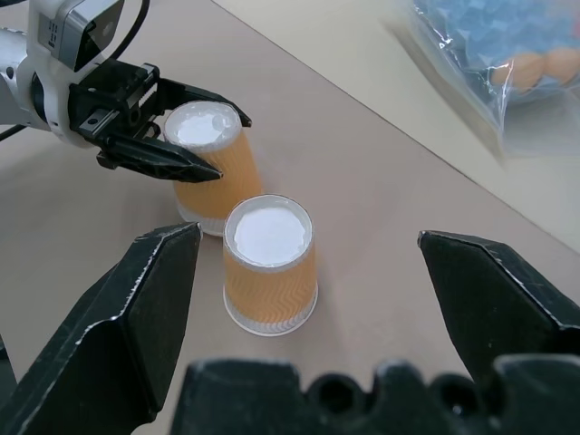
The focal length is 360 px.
[request] Estimate how far from the lens pixel (369, 324) is. (Unit: meters) No need to be exact.
[reply] 0.26
[request] Estimate how far from the lens pixel (362, 143) is. (Unit: meters) No need to be exact.
[reply] 0.37
[request] Estimate how far from the lens pixel (338, 266) is. (Unit: meters) No need to be exact.
[reply] 0.28
[request] Estimate how far from the lens pixel (369, 160) is. (Unit: meters) No need to be exact.
[reply] 0.35
